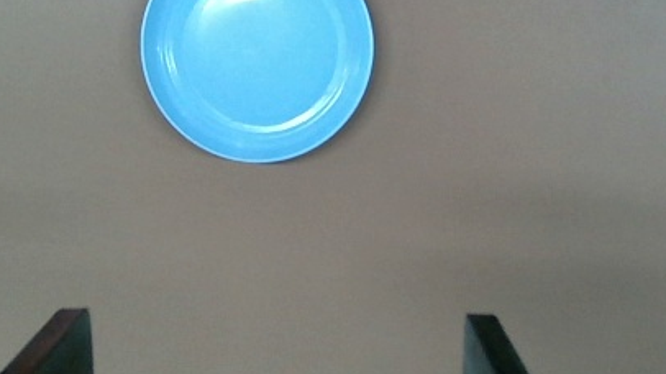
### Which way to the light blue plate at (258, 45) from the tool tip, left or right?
left

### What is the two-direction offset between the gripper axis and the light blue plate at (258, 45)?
Left: 0.045 m, up: 0.060 m.

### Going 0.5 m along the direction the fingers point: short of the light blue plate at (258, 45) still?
No.

